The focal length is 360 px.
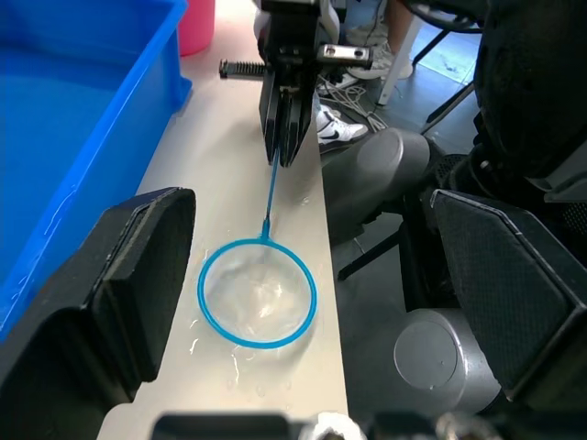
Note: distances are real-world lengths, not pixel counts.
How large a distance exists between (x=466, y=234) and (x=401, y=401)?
0.998 feet

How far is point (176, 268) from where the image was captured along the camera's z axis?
83 millimetres

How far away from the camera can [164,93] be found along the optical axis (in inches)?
10.76

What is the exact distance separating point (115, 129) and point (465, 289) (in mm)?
192

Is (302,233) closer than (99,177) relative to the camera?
No

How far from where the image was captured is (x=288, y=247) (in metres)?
0.27

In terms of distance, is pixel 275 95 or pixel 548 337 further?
pixel 275 95

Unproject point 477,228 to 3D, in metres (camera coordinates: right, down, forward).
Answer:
(0.042, 0.003, 0.080)

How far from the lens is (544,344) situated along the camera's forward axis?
0.06 meters

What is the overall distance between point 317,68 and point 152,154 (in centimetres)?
14.6

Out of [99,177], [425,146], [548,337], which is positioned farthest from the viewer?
[425,146]

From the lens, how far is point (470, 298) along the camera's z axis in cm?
8.3

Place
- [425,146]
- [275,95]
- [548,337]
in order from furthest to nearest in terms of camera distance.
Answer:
[425,146] → [275,95] → [548,337]

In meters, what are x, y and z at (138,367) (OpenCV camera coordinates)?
(-0.029, 0.029, 0.068)

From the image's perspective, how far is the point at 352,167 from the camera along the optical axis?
475 mm

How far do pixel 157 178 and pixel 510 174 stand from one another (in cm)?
28.5

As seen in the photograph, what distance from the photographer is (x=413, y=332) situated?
1.143 ft

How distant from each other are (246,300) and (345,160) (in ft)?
0.97

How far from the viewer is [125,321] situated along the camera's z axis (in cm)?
6.2

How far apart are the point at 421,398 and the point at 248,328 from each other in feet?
0.62

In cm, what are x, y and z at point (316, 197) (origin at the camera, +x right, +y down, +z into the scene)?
(2.0, -1.7, 29.6)

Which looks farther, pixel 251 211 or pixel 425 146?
pixel 425 146

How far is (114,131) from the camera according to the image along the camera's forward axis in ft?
0.65
